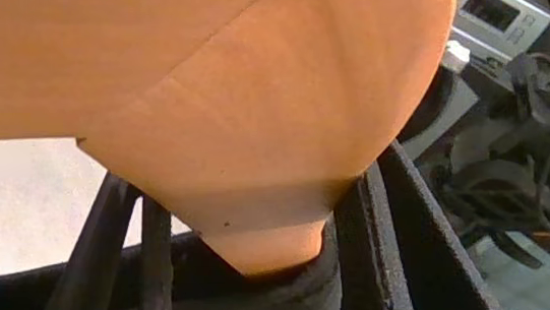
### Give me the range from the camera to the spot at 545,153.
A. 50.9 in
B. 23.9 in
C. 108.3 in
B.

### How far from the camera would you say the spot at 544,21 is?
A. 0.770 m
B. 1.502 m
B.

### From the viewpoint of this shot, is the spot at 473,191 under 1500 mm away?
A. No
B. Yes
B.

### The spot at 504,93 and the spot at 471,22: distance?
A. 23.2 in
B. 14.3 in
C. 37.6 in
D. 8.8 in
C.

